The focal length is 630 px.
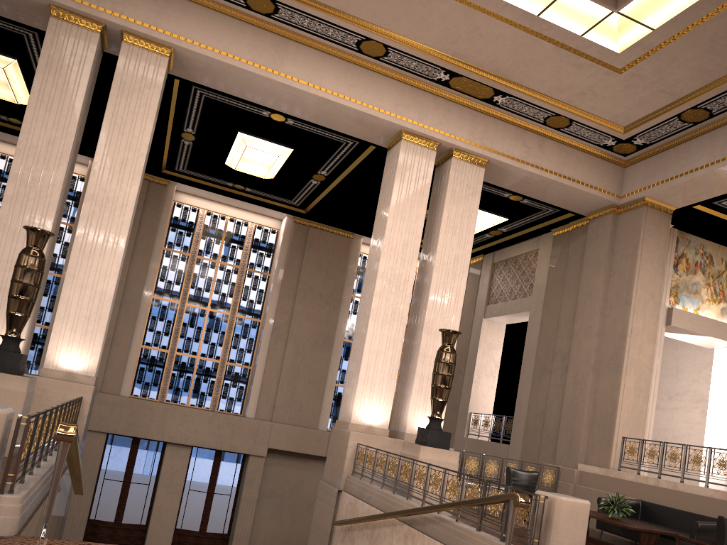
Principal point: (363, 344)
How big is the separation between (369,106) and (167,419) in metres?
9.16

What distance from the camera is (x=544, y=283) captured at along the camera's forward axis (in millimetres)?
14715

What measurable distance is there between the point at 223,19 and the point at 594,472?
10083mm

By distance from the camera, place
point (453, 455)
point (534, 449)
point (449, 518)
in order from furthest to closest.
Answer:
point (534, 449) > point (453, 455) > point (449, 518)

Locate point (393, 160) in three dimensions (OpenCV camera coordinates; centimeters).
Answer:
(55, -333, 1134)

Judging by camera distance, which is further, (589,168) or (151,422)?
(151,422)

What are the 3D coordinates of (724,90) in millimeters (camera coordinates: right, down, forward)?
(5663, -3983, 9811)

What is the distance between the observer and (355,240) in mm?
18017

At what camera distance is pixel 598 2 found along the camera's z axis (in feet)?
28.0

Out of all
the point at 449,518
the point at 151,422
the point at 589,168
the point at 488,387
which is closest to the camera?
the point at 449,518

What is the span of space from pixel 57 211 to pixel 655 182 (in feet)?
34.1

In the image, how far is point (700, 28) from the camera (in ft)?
28.5

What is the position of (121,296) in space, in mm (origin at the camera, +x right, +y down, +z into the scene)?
(-6062, -1204, 15685)

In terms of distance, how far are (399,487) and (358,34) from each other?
7.24 metres

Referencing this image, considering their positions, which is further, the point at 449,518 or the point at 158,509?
the point at 158,509

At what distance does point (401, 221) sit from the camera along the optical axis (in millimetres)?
11067

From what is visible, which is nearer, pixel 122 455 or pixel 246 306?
pixel 122 455

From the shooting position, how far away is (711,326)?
43.9ft

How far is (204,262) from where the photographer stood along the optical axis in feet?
56.0

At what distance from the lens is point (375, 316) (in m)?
10.8

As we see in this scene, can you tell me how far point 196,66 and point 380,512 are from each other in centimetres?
766

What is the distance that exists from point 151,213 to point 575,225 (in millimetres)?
10416

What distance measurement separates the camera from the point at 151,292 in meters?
16.0
